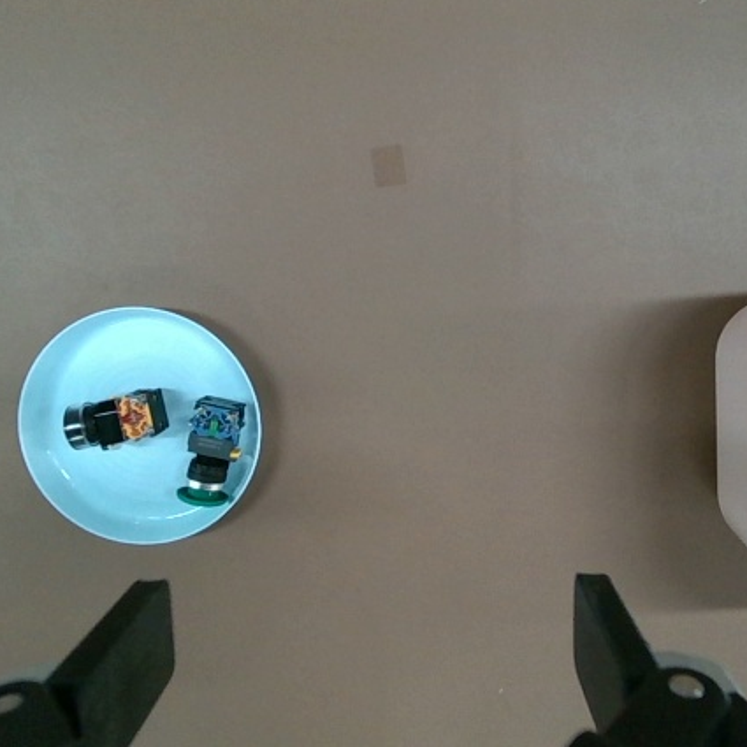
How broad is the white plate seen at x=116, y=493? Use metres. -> 0.187 metres.
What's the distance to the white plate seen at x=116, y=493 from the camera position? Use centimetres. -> 54.1 centimetres.
